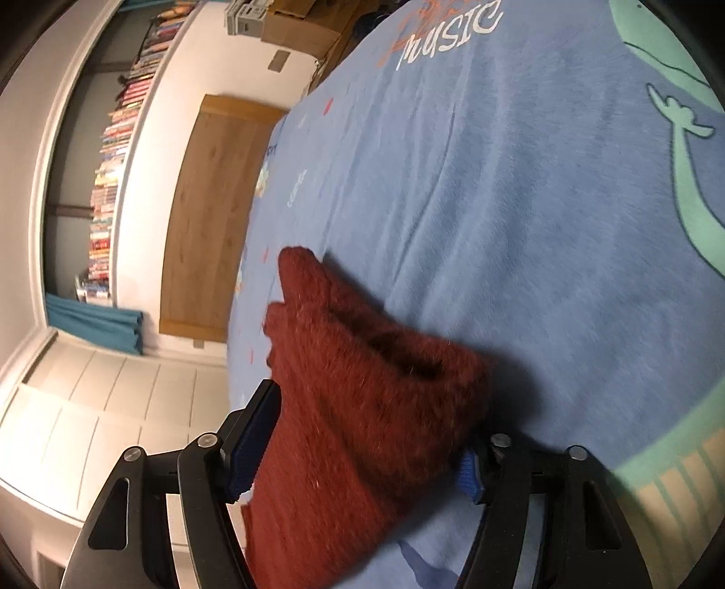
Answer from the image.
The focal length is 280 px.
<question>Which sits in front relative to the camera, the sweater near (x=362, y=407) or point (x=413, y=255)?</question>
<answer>The sweater near (x=362, y=407).</answer>
